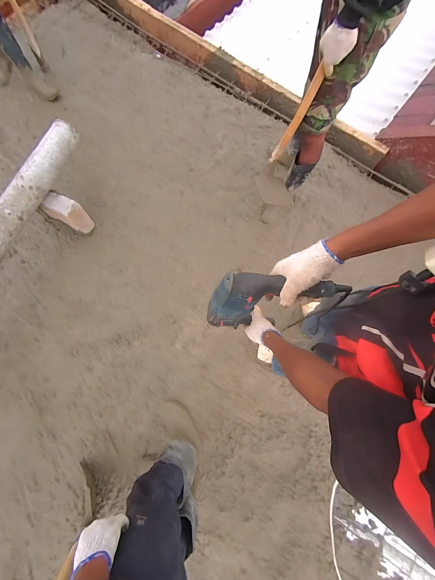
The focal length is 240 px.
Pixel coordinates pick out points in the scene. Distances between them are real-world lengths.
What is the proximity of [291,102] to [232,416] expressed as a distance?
2.071 m

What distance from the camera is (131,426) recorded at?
1184 mm

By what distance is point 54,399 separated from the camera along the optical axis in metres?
1.192

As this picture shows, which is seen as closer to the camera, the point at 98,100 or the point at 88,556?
the point at 88,556

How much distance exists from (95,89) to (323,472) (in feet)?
9.048

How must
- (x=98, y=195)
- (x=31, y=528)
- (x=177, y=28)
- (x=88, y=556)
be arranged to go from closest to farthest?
(x=88, y=556) < (x=31, y=528) < (x=98, y=195) < (x=177, y=28)

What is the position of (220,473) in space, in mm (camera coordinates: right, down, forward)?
(13, 887, 1152)

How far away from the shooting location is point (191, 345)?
1300 mm

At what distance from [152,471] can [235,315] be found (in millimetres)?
625

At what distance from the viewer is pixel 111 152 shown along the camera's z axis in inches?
61.34

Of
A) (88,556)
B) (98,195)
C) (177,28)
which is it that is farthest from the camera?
(177,28)

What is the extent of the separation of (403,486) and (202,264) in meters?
1.362

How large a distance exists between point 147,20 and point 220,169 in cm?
123.6

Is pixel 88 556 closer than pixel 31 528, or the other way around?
pixel 88 556

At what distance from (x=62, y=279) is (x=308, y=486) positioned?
1626mm

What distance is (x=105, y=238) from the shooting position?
1.420 meters

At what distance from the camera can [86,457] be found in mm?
1116

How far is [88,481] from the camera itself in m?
1.078

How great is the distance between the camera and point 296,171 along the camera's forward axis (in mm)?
1230

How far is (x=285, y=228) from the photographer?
1.510 m

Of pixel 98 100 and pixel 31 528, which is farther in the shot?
pixel 98 100

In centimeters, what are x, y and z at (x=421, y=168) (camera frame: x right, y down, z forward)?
(127.5, -75.8, 149.1)

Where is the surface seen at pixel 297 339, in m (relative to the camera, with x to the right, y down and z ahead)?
(0.449, 0.275, 1.338)
